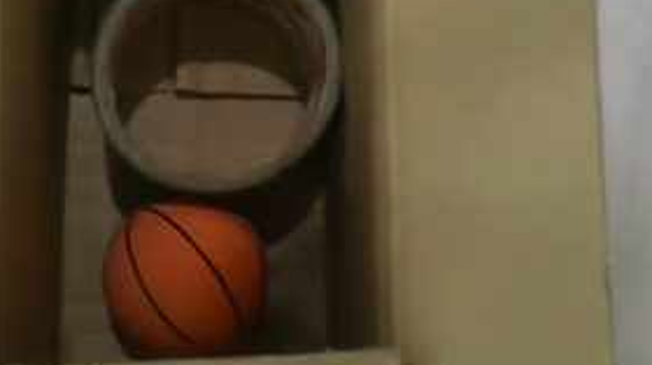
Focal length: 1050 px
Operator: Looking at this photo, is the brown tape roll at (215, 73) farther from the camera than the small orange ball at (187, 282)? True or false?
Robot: True.
